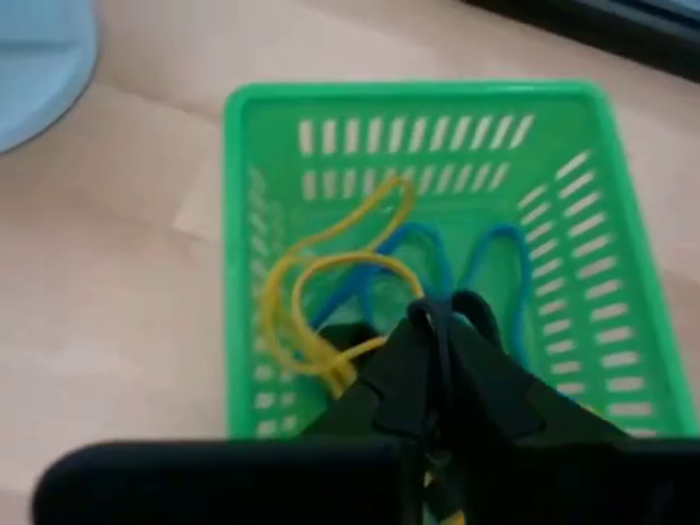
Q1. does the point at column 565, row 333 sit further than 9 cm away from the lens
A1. yep

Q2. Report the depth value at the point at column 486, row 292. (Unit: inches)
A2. 6.9

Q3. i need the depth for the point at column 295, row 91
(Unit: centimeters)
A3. 13.2

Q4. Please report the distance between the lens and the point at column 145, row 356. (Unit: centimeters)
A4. 16.7

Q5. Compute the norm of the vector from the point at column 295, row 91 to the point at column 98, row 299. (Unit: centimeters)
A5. 10.1

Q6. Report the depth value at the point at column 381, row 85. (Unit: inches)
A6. 5.3

